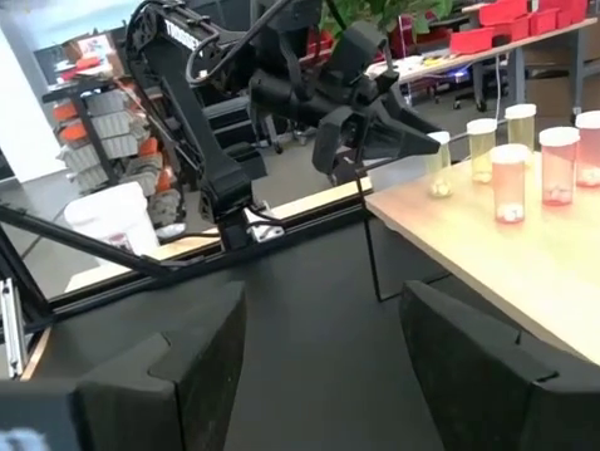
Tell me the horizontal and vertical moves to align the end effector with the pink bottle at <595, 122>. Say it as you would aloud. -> twenty-five centimetres to the right, two centimetres up
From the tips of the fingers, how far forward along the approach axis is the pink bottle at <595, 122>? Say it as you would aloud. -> twenty-five centimetres
